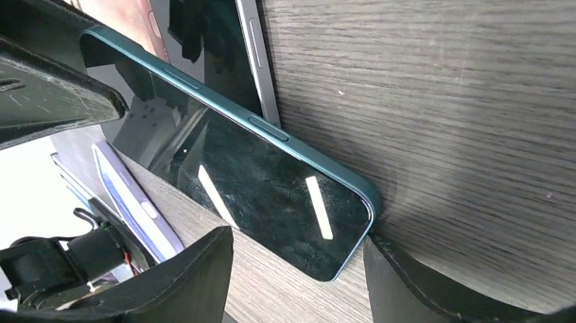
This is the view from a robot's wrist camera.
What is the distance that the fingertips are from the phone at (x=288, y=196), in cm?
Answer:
1.7
